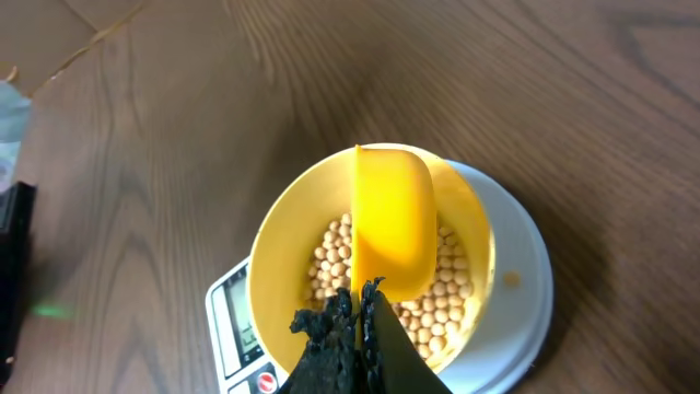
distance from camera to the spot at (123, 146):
476 mm
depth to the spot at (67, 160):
527 mm
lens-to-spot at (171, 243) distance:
344 mm
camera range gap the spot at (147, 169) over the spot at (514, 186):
191 mm
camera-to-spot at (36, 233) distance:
460 mm
